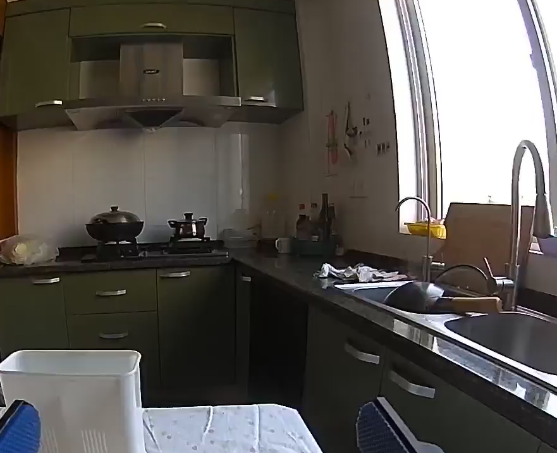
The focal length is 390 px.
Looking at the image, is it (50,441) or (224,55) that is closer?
(50,441)

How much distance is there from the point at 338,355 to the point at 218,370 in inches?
48.29

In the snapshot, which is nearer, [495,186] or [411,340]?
[411,340]

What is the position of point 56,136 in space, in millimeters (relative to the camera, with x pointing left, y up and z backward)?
(1340, 622, -2118)

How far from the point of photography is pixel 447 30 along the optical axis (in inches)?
56.40

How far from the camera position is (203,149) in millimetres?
2449

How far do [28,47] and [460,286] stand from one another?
2324mm

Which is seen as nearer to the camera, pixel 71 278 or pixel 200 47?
pixel 71 278

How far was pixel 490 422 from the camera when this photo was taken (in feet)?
1.481

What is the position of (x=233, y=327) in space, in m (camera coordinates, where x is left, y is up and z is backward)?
(0.229, -0.524, -1.973)

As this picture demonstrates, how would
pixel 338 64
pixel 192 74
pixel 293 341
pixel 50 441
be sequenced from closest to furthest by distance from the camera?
pixel 50 441 → pixel 293 341 → pixel 338 64 → pixel 192 74

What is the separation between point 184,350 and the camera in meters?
1.896

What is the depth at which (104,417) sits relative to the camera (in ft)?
0.987

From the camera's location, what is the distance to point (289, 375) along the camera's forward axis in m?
1.252

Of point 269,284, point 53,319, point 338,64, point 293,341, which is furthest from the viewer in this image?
point 338,64

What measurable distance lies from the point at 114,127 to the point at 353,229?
1.523 meters

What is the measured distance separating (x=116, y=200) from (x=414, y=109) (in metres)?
1.761

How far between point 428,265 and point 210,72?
6.230 feet

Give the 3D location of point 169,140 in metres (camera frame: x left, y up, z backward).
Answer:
(0.668, 0.558, -2.370)

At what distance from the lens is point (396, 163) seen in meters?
1.618

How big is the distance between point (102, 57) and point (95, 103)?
1.980 ft

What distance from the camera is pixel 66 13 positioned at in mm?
1762

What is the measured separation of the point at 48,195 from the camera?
2.106 m
